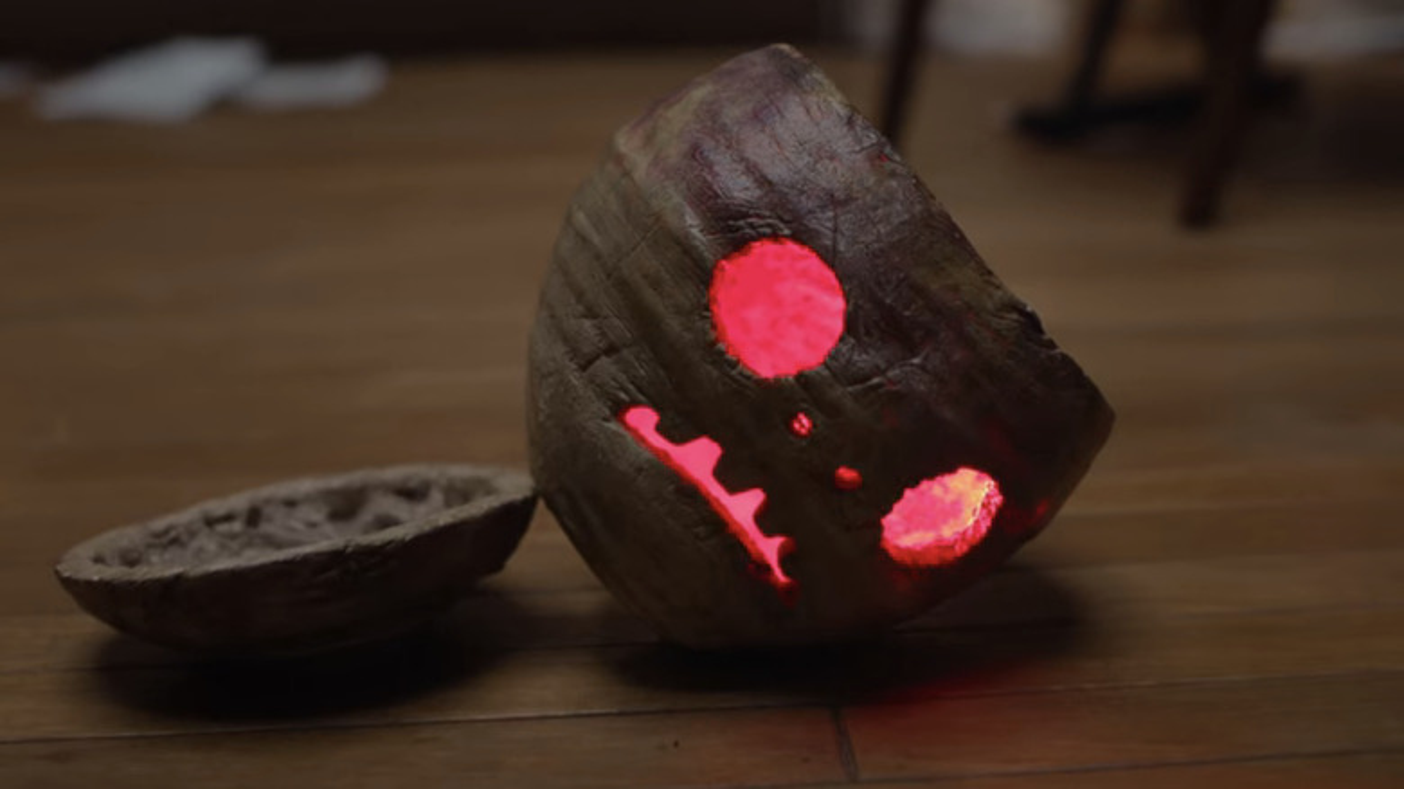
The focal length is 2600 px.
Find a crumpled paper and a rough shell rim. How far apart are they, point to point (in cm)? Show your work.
Crumpled paper: pixel (206, 81), depth ≈ 149.6 cm
Rough shell rim: pixel (296, 490), depth ≈ 70.2 cm
Offset in the image plane ≈ 27.0 cm
Depth offset = 149.6 - 70.2 = 79.4 cm
Straight-line distance = √(offset in the image plane² + depth offset²) = √(27.0² + 79.4²) = 83.9 cm
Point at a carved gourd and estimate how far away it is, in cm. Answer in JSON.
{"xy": [787, 377], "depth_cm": 61.5}
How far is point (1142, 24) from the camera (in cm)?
172.4
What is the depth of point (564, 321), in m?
0.651
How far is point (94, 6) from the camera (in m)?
1.629
